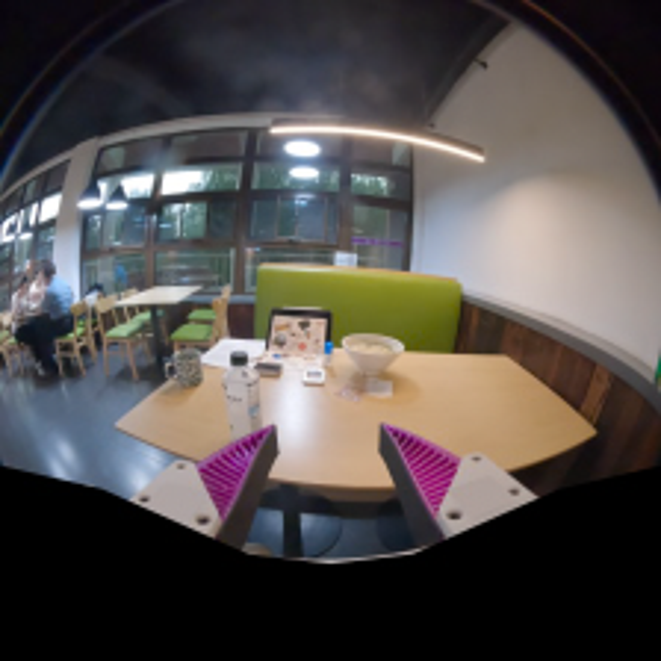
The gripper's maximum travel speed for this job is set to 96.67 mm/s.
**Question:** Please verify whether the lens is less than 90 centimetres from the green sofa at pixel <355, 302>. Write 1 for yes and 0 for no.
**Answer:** 0

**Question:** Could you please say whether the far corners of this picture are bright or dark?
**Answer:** The far corners of the picture are dark, nearly black.

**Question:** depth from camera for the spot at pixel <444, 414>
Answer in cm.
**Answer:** 59 centimetres.

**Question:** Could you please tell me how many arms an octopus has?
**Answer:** An octopus has eight arms.

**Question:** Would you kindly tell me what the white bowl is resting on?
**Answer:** The white bowl is on the light wooden table.

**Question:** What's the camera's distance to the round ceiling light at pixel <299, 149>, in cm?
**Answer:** 183 centimetres.

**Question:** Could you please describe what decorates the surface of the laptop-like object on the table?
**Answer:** It is covered with several sticker-like patches in different colours.

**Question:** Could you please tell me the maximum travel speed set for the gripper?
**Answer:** 96.67 mm/s

